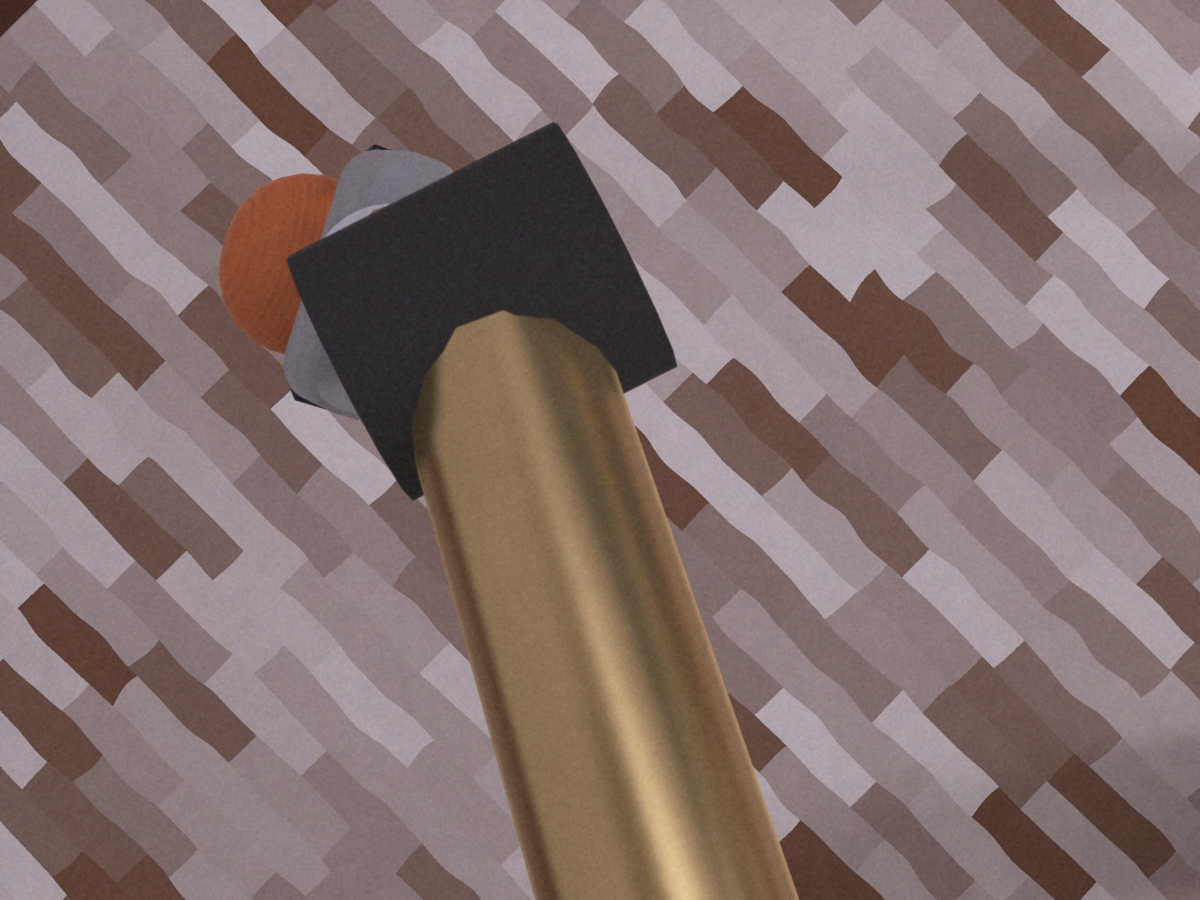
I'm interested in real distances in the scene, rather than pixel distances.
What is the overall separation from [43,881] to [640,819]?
60.4 centimetres

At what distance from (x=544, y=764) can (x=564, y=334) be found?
13.3 cm

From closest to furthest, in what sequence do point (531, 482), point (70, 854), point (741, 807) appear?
point (741, 807) → point (531, 482) → point (70, 854)

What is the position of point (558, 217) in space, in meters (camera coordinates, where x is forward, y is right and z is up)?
(0.630, -0.012, 0.066)

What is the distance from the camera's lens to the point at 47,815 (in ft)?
3.495

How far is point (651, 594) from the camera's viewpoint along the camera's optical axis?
1.908 ft

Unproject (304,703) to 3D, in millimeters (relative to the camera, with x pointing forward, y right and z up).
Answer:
(1067, -142, -122)

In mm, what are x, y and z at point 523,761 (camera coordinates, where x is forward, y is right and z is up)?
(566, -19, -79)

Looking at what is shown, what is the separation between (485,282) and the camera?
2.065ft

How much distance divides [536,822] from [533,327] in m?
0.146

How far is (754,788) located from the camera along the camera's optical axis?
1.855 ft

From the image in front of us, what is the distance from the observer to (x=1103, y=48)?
1.076 metres

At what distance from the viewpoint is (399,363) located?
24.76 inches

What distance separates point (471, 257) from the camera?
2.068 feet

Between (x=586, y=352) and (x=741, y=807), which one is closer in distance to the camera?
(x=741, y=807)

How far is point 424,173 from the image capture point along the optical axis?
0.771 m

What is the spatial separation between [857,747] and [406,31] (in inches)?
16.05

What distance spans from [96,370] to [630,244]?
0.264m

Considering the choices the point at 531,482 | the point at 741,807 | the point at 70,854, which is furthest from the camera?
the point at 70,854

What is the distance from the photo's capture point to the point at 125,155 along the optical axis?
1.075 m

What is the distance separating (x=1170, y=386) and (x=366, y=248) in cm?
55.0
